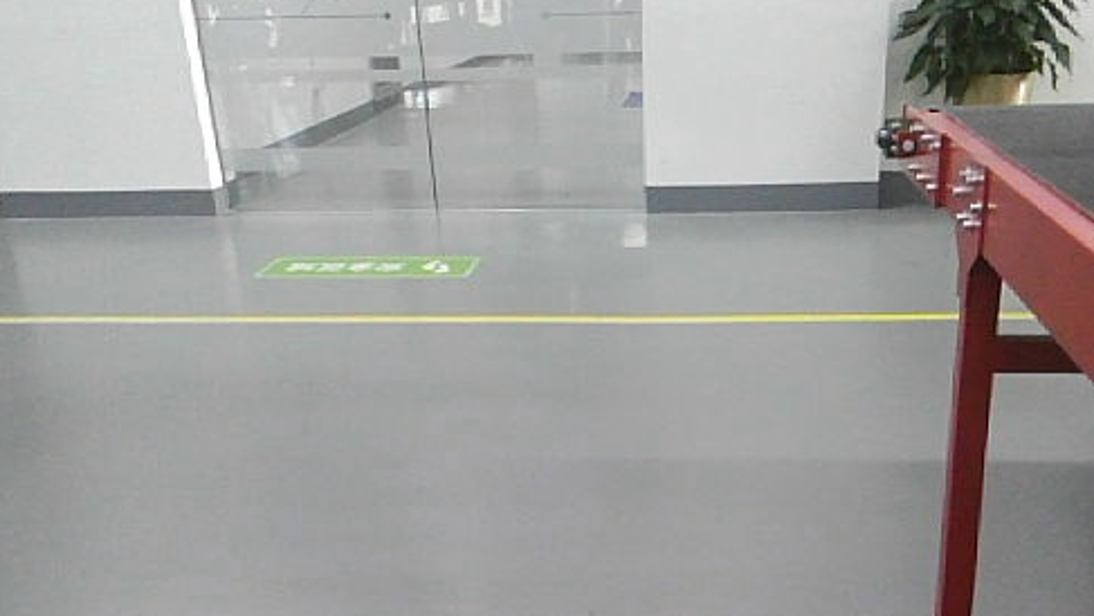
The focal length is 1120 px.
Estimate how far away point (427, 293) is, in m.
3.498
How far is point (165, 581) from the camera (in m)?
1.923
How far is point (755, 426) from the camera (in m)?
2.445
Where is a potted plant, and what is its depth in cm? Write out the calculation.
Pixel: (991, 19)
Edge pixels: (897, 29), (1074, 29)
Size in pixels = 1074 - 897 = 177 px
True size ~ 67.1 cm
Distance from the camera = focal length * true size / size in pixels = 1120 * 67.1 / 177 = 424.6 cm
